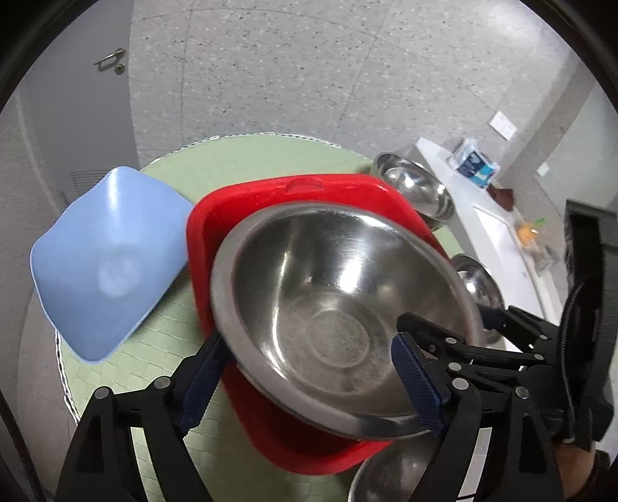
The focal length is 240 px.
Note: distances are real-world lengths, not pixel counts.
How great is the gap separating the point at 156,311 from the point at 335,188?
0.277 m

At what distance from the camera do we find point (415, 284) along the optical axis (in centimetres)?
20.5

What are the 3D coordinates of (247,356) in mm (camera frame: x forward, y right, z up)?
(102, -29, -40)

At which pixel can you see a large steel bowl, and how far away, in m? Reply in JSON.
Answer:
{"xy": [340, 305], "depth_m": 0.218}

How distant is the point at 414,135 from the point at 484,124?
41.8 centimetres

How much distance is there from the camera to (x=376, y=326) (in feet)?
0.697

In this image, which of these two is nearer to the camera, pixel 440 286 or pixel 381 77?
pixel 440 286

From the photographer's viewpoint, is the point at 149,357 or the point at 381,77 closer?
the point at 149,357

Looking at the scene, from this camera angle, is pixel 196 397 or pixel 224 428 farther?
pixel 224 428

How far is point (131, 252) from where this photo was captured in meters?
0.278

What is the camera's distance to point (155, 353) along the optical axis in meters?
0.229

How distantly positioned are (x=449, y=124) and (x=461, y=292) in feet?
3.731

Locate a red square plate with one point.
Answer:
(270, 201)

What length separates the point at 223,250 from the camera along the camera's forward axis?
145 mm

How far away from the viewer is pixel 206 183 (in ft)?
1.223

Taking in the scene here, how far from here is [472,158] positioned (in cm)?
87.0

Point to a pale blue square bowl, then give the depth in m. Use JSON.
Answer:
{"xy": [104, 263], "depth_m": 0.255}

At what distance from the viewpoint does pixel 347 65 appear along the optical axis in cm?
68.2

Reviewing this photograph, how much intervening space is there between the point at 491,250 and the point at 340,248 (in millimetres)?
696

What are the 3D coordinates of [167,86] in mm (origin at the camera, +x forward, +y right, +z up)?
(658, -601, 760)
